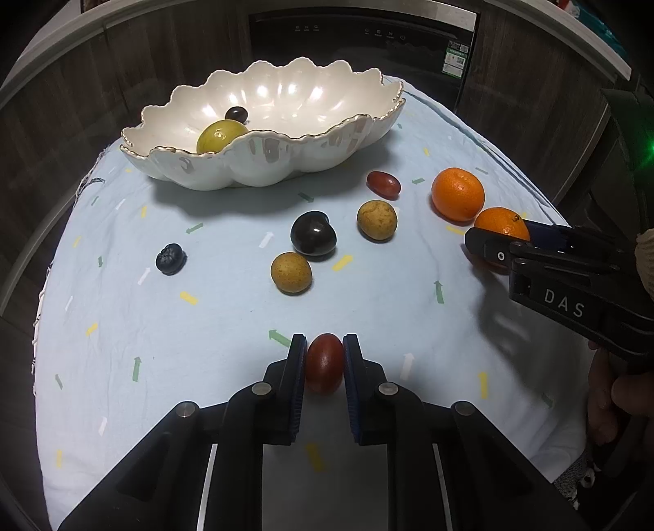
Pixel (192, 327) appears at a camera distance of 13 cm.
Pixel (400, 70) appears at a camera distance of 39 cm.
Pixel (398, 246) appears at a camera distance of 16 cm.
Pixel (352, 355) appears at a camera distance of 10 cm.
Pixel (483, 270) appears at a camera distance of 15 cm.
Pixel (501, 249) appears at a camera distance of 12 cm.
